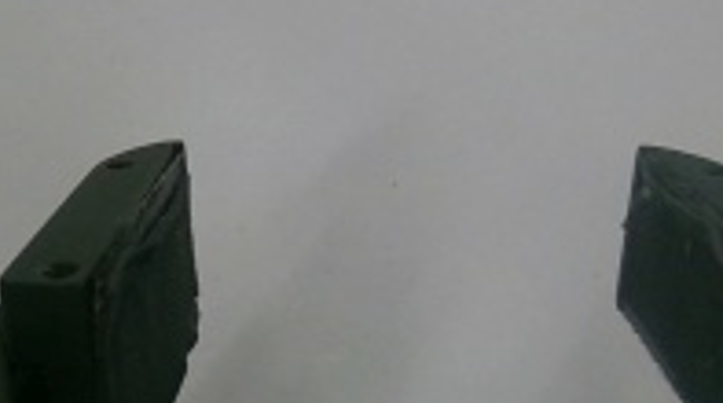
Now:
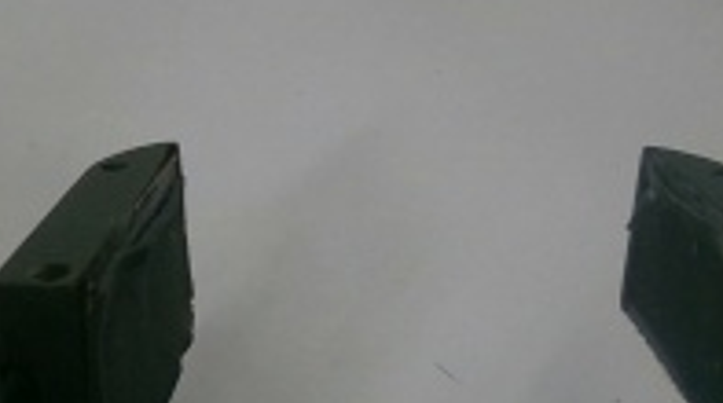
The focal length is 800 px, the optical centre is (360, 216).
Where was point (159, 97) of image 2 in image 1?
hidden
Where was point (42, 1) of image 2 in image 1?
out of view
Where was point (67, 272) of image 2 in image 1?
on the gripper
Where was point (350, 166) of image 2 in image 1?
[297, 309]
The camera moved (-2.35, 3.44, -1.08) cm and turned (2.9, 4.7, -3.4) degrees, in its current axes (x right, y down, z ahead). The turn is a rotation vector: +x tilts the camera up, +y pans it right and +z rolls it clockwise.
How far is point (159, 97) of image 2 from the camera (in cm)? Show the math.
Same point in image 1: hidden, so can't triangulate
Estimated depth ≈ 15.7 cm
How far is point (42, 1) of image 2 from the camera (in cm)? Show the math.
Same point in image 1: out of view, so can't triangulate
Estimated depth ≈ 15.9 cm
